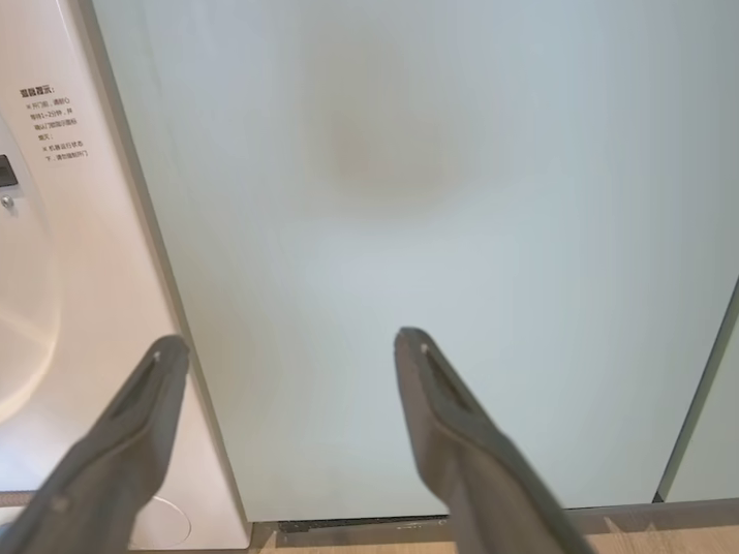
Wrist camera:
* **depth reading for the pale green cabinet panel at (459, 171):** 336 millimeters
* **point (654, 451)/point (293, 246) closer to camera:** point (293, 246)
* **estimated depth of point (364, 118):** 311 millimeters
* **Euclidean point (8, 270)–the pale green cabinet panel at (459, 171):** 346 millimeters
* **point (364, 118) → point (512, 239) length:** 135 millimeters
